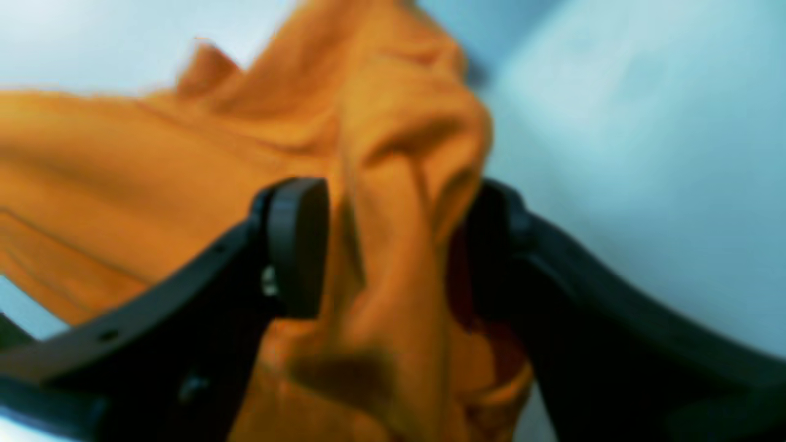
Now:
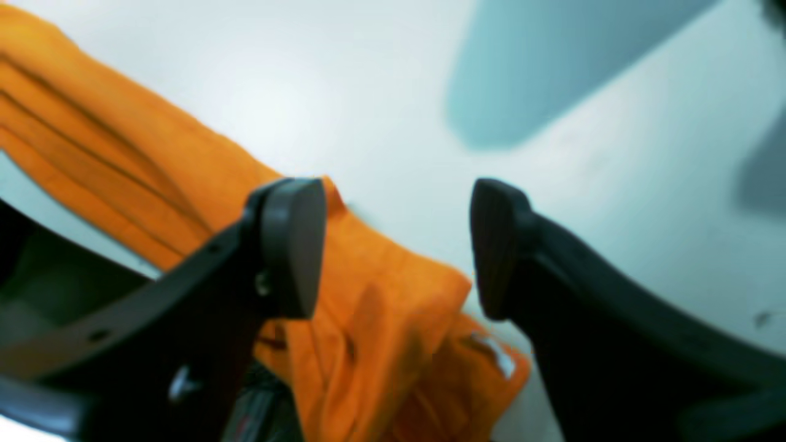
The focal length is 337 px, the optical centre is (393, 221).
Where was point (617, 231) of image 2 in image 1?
[693, 211]
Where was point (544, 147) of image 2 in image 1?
[536, 86]
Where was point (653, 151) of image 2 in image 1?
[753, 47]
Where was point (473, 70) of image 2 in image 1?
out of view
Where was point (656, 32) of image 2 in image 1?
out of view
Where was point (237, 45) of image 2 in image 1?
[91, 44]
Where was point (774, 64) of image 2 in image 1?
out of view
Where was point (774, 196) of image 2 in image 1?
out of view
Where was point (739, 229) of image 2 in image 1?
out of view
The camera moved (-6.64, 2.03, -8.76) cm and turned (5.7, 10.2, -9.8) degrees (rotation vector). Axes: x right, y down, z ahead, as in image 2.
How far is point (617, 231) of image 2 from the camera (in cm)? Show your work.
In image 1: (693, 211)
Lens distortion: small
Without the rotation = (693, 211) rotated by (-5.7, -10.2, 9.8) degrees = (597, 284)
Parallax in y = 284 − 231 = 53 px
Pixels from centre = 284 − 221 = 63 px
Depth = (focal length × move down − pixels from centre × move ahead) / parallax = (337 × 2.03 − 63 × (-8.76)) / 53 = (684.11 − (-551.88)) / 53 = 1235.99 / 53 = 23.3 cm
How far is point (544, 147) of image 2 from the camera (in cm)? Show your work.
In image 1: (536, 86)
Lens distortion: small
Without the rotation = (536, 86) rotated by (-5.7, -10.2, 9.8) degrees = (483, 149)
Parallax in x = 483 − 544 = -61 px
Pixels from centre = 483 − 393 = 90 px
Depth = (focal length × move right − pixels from centre × move ahead) / parallax = (337 × (-6.64) − 90 × (-8.76)) / (-61) = (-2237.68 − (-788.4)) / (-61) = -1449.28 / (-61) = 23.8 cm
